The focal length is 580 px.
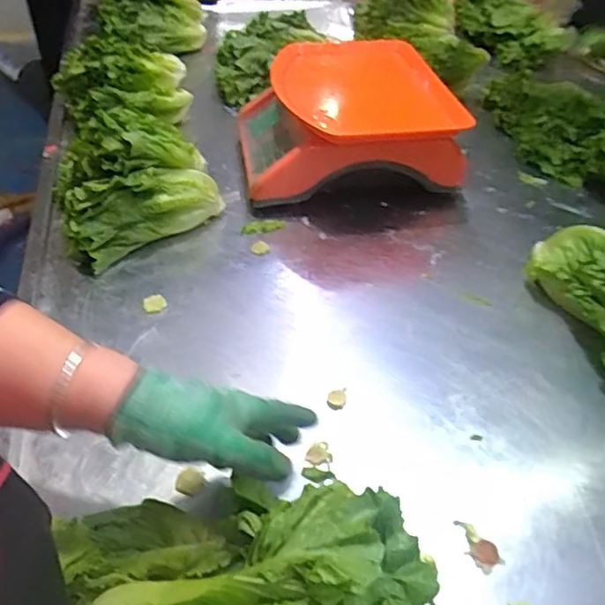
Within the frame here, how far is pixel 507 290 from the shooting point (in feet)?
2.236

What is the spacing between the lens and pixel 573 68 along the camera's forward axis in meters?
1.167

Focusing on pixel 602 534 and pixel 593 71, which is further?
pixel 593 71

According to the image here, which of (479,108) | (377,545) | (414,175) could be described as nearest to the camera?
(377,545)

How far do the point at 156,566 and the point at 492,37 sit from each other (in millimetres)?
1196

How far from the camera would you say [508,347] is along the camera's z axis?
611mm

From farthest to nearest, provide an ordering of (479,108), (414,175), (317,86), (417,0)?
(417,0) → (479,108) → (317,86) → (414,175)

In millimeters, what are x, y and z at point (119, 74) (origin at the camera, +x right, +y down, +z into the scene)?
(-289, -360, 919)

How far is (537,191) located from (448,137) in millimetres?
208

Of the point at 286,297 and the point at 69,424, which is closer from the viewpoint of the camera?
the point at 69,424

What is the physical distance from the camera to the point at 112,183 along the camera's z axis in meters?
0.661

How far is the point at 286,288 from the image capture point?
681mm

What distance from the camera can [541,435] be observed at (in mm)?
531

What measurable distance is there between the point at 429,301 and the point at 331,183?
233 mm

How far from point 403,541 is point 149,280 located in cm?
41.7

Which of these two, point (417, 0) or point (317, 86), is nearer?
point (317, 86)

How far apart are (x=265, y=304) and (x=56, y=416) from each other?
1.025 feet

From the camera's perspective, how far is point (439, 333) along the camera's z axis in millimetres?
629

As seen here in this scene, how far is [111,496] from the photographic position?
47.6 cm

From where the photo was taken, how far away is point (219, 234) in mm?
745

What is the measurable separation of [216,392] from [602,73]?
3.664 ft

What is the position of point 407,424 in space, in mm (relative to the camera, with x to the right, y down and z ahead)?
(97, 113, 540)

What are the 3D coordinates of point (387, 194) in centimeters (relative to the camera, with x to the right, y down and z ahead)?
(11.8, -14.9, 80.5)
